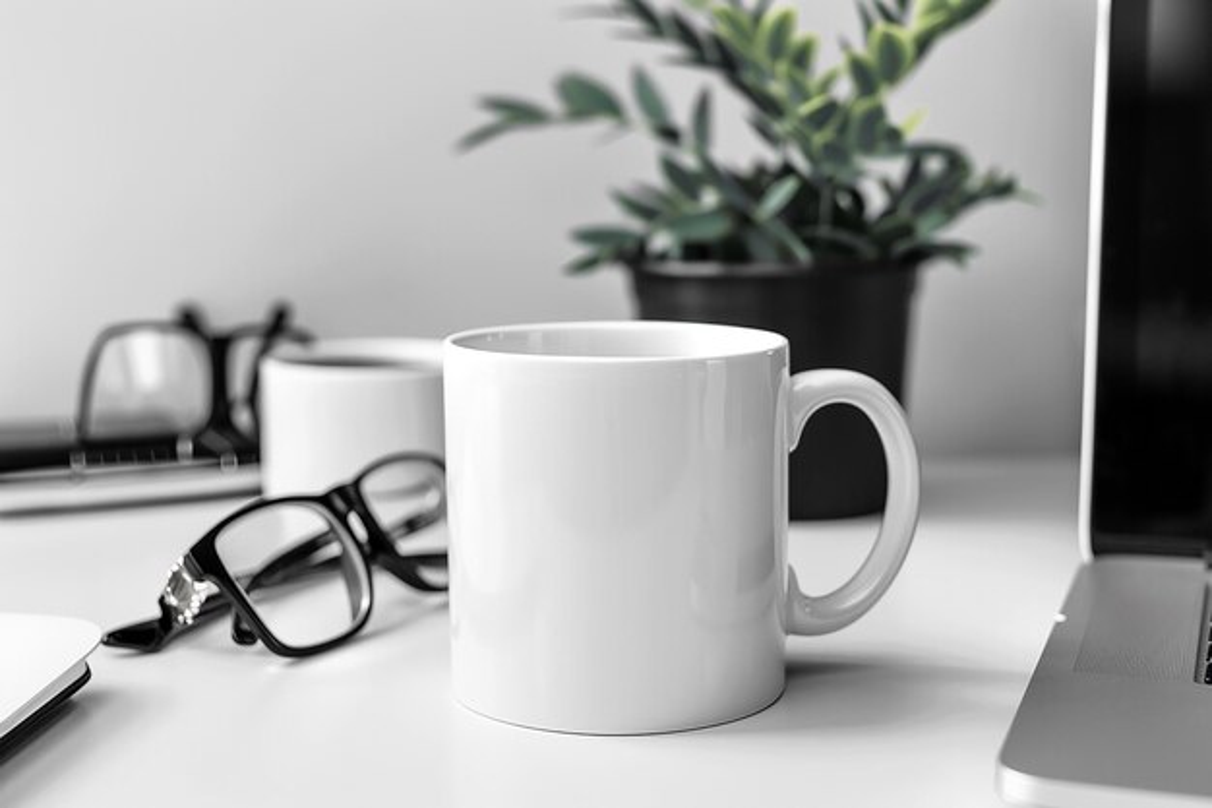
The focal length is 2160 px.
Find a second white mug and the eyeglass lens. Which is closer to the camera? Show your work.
Second white mug: at (345, 409), depth ≈ 74.4 cm
Eyeglass lens: at (297, 572), depth ≈ 67.4 cm
Comparison: 67.4 < 74.4
Closer: eyeglass lens
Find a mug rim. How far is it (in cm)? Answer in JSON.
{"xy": [734, 332], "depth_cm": 58.3}
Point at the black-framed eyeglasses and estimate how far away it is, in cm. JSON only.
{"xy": [308, 562], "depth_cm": 68.1}
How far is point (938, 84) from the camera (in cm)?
88.1
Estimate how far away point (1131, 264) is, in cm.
68.1
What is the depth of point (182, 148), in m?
0.87
